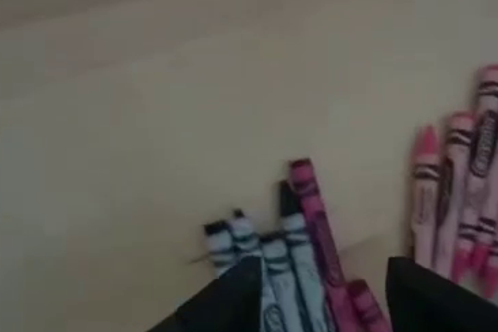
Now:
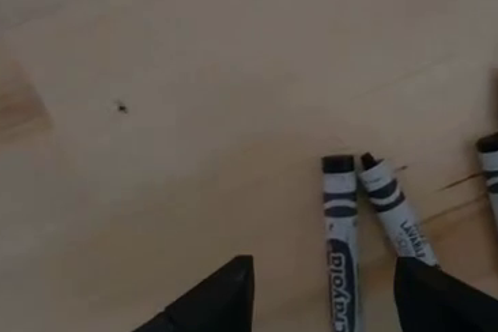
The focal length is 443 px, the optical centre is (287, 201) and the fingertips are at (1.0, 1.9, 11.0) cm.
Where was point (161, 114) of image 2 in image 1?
[18, 206]
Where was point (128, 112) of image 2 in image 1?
out of view
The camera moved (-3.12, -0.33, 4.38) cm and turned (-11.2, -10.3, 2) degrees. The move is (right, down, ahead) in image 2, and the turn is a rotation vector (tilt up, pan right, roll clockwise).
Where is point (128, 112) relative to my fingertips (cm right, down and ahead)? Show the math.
Same point in image 1: out of view, so can't triangulate
Depth by eye: about 11.1 cm
Right of the camera = (x - centre x) * depth / focal length = (128 - 287) * 11.1 / 443 = -4.0 cm
Down from the camera = (y - centre y) * depth / focal length = (112 - 201) * 11.1 / 443 = -2.2 cm
From the fingertips = (right, down, depth) - fingertips = (-4.0, -2.2, 11.1) - (1.0, 1.9, 11.0) = (-5.0, -4.1, 0.1) cm
If I closed now, would that point be between the fingertips? no
